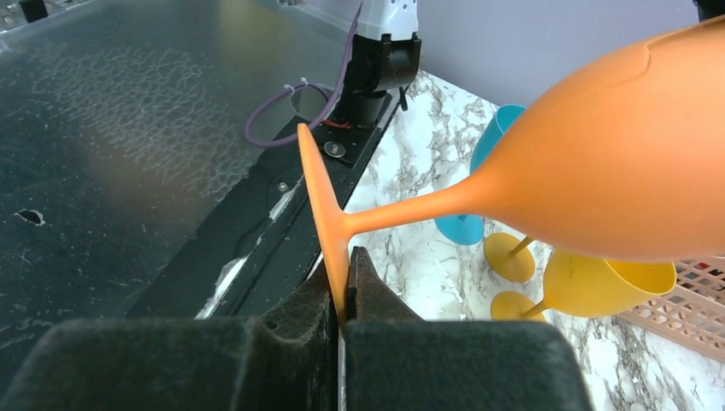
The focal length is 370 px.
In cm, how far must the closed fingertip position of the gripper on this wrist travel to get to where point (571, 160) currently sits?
8.4

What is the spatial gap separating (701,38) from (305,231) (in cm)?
37.5

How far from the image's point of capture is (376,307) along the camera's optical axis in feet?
0.28

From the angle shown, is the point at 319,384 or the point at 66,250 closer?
the point at 319,384

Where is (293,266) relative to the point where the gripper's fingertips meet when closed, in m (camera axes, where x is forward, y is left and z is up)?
(0.251, 0.071, -0.044)

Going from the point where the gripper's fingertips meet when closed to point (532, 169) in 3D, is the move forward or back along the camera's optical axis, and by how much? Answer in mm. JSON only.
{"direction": "back", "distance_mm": 34}

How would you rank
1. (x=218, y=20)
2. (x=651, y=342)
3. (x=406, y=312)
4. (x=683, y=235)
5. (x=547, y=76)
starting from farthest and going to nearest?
(x=547, y=76) > (x=218, y=20) > (x=651, y=342) > (x=683, y=235) > (x=406, y=312)

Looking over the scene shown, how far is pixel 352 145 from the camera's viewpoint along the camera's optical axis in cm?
53.5

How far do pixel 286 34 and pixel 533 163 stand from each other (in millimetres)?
664

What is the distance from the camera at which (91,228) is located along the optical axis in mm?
362

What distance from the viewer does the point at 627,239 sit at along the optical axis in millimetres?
109

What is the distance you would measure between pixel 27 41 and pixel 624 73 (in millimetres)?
674

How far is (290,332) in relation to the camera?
2.73 inches

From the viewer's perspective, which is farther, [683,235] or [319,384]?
[683,235]

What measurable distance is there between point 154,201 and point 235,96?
210 millimetres

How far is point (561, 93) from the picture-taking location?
118mm

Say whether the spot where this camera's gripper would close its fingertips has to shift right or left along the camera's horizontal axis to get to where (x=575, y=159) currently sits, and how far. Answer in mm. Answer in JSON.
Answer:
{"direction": "right", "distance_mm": 67}

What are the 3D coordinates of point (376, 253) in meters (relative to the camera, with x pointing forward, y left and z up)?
(0.441, -0.014, -0.054)

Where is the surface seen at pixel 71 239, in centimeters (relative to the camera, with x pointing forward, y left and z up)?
(35.0, 27.9, -3.0)

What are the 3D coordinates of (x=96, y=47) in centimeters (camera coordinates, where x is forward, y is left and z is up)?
(51.7, 37.8, 22.6)

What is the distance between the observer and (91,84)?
18.67 inches

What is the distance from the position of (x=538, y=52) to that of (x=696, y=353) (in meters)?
0.53

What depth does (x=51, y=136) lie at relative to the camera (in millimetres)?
412

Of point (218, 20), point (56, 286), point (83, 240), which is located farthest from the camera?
point (218, 20)

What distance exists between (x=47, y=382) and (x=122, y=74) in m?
0.59

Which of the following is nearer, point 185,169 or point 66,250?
point 66,250

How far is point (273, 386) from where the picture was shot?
47 millimetres
